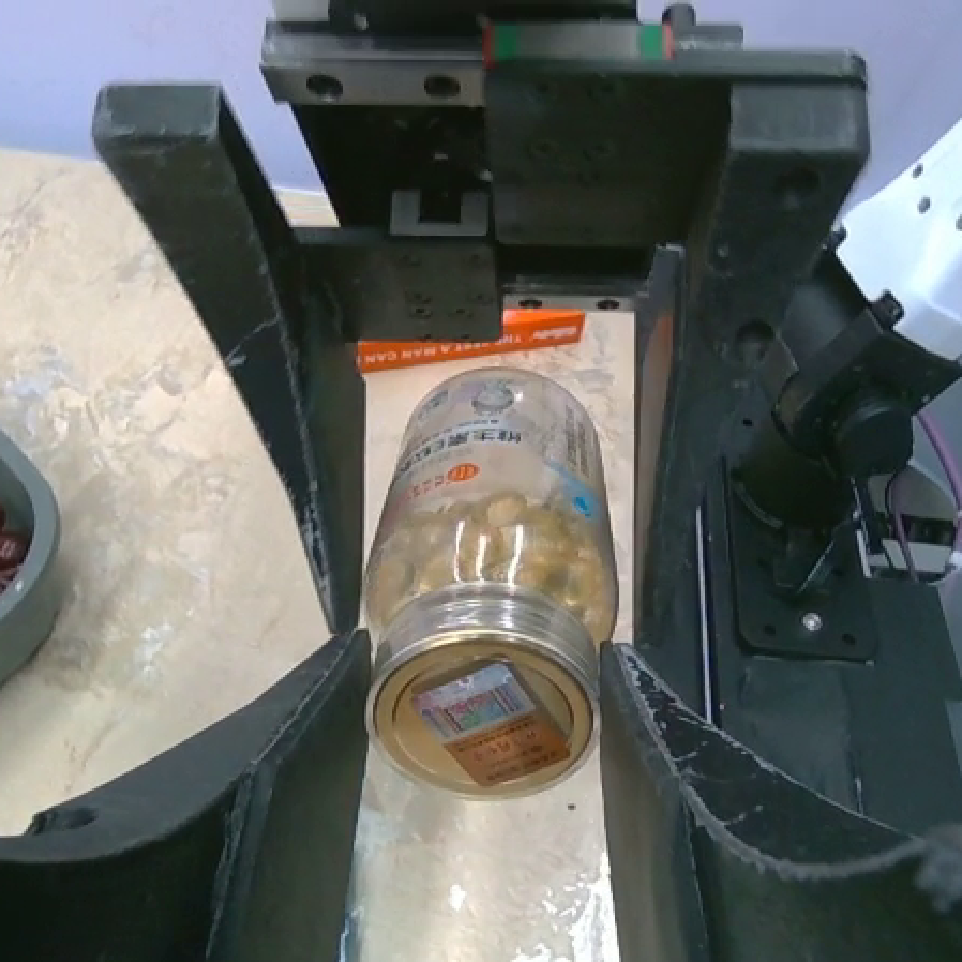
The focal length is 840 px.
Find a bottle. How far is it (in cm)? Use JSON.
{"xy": [489, 579], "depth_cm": 14.3}
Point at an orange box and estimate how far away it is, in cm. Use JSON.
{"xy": [528, 331], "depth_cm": 51.6}
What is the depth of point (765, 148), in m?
0.123
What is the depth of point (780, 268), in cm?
14.4
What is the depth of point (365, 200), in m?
0.181
